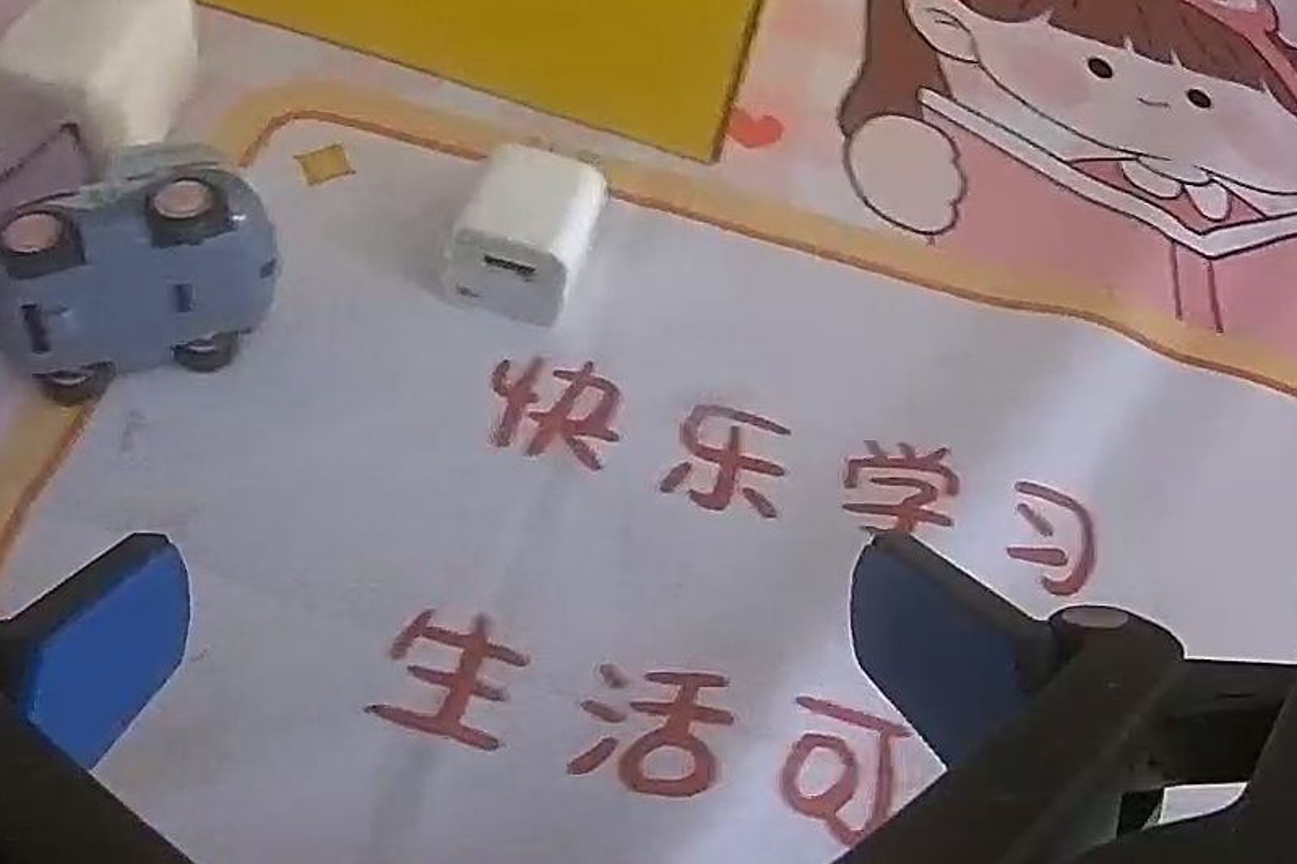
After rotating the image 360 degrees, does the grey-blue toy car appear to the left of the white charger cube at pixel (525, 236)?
yes
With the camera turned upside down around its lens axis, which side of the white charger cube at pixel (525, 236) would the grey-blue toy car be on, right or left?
right
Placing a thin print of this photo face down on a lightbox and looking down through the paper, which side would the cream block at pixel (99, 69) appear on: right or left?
right
